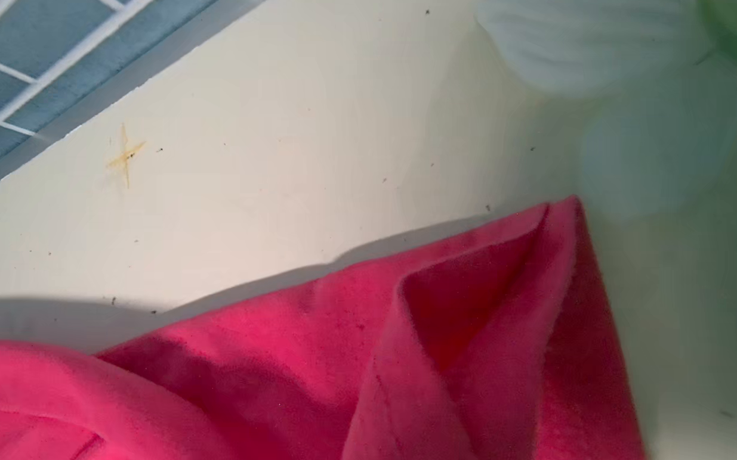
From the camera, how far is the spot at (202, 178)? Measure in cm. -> ~19.2 cm.
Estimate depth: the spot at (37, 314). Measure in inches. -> ~9.3 in.
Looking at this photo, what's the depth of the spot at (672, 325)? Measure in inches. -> ~4.3 in.
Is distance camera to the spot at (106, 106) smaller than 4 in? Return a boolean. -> False
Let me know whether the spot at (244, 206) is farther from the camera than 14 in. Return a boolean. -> False
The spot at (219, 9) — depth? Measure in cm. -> ~22.4 cm.
